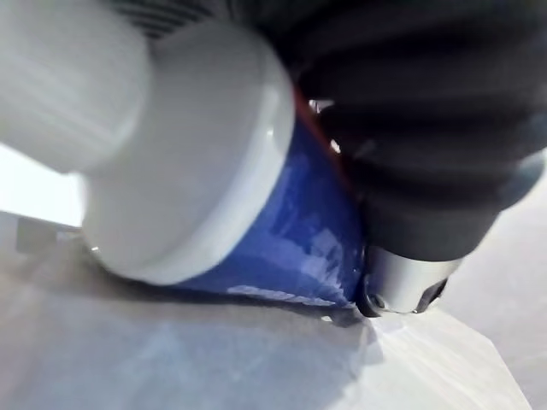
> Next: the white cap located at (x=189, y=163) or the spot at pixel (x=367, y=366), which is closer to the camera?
white cap located at (x=189, y=163)
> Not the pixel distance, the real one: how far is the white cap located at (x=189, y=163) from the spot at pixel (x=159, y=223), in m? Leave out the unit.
0.017
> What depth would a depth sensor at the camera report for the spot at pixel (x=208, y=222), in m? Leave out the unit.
0.061
